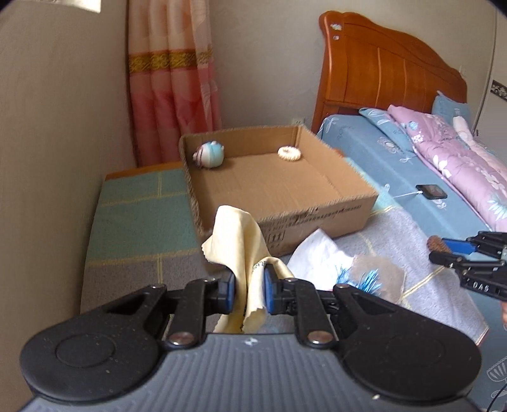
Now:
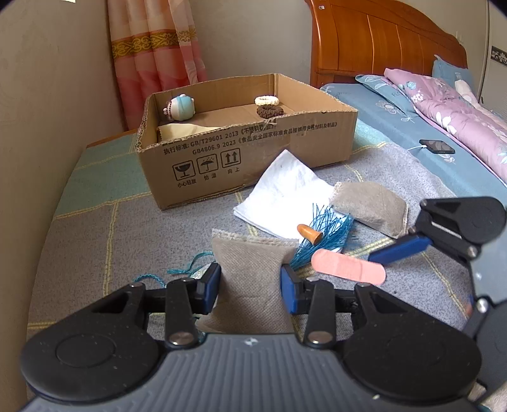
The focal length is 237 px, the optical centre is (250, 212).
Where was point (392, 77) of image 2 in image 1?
[395, 114]
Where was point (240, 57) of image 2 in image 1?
[251, 79]
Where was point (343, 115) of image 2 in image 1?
[367, 200]
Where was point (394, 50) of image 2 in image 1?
[399, 84]
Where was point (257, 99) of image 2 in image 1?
[280, 150]
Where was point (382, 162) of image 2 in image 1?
[388, 230]
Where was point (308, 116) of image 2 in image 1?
[342, 204]
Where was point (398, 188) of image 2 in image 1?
[399, 256]
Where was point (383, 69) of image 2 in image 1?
[387, 105]
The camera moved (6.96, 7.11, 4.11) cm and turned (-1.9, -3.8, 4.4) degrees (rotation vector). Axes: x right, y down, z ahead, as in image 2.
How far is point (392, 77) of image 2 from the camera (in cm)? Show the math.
Same point in image 1: (395, 114)
Lens distortion: too large to triangulate
Estimated depth ≈ 84.6 cm
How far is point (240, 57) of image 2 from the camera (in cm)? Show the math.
Same point in image 1: (251, 79)
Lens distortion: too large to triangulate
Estimated depth ≈ 103.1 cm
